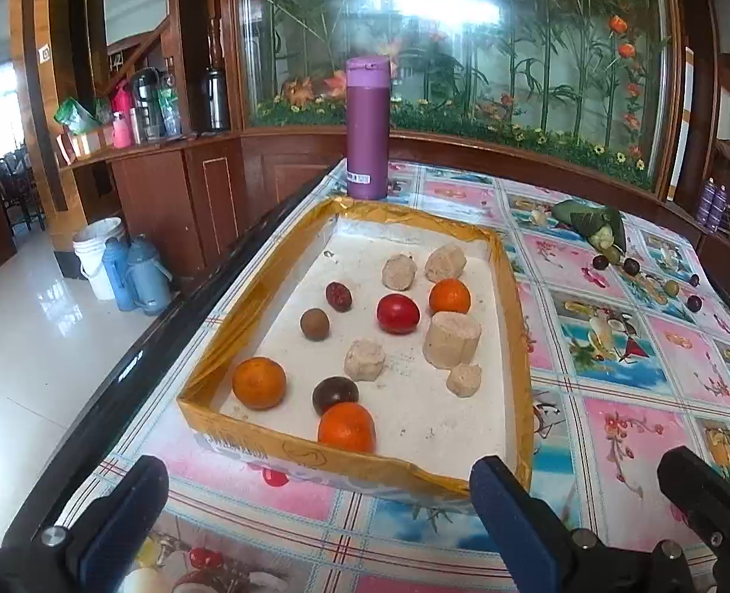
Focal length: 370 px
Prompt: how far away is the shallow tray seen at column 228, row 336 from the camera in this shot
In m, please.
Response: around 0.21 m

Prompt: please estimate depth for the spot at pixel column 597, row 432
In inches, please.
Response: around 8 in

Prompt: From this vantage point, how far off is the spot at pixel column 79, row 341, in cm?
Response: around 132 cm

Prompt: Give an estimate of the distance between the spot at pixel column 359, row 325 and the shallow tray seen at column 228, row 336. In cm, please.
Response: around 11 cm

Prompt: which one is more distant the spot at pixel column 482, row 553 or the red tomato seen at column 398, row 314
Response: the red tomato seen at column 398, row 314

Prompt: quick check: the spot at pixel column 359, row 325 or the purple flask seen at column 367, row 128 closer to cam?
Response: the spot at pixel column 359, row 325

